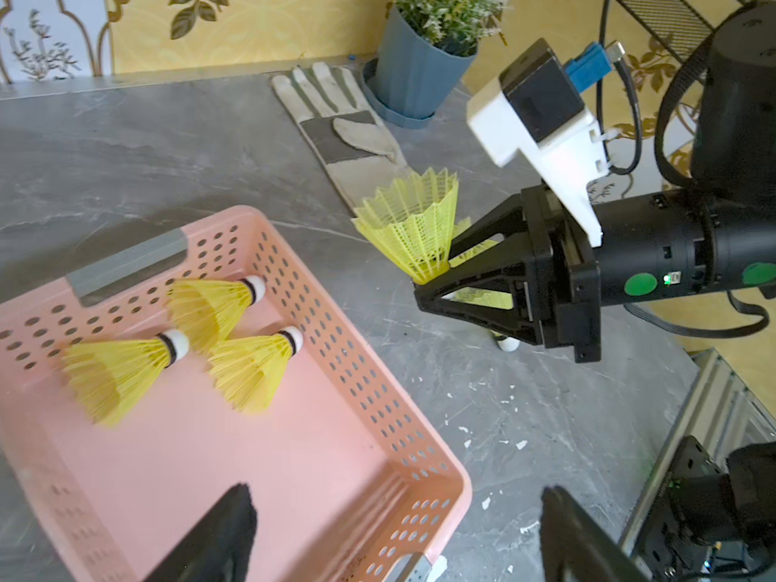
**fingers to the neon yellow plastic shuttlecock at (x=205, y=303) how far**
Estimated at 28.2 cm.

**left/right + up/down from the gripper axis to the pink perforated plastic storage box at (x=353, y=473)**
The gripper should go 3.3 cm left and 21.7 cm down.

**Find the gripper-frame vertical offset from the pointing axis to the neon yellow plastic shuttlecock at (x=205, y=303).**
The gripper's vertical error to the neon yellow plastic shuttlecock at (x=205, y=303), expressed in its own frame, is 7.7 cm down.

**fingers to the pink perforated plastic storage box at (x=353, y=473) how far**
Estimated at 28.7 cm.

